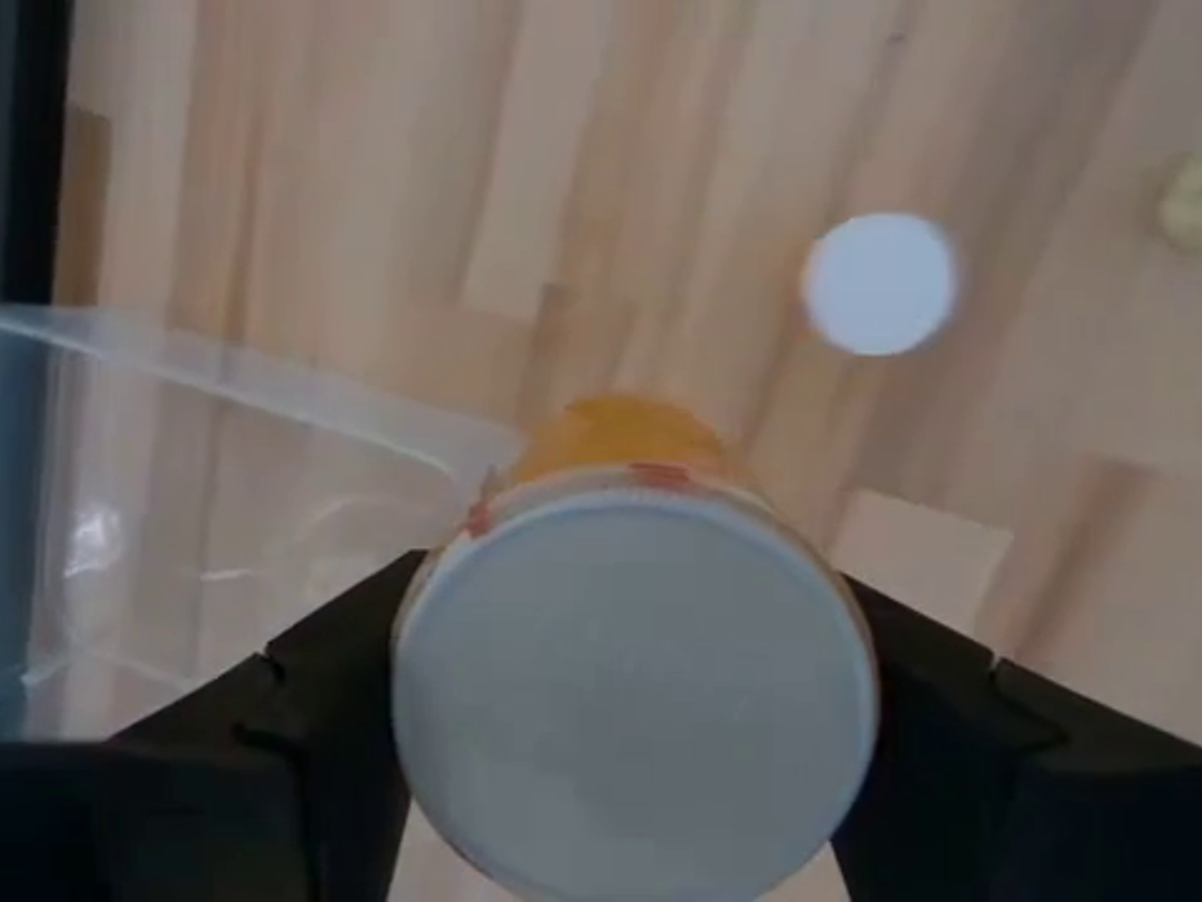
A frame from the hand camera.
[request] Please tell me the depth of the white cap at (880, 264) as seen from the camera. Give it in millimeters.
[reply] I'd say 144 mm.
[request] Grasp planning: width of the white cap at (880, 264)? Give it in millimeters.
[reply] roughly 26 mm
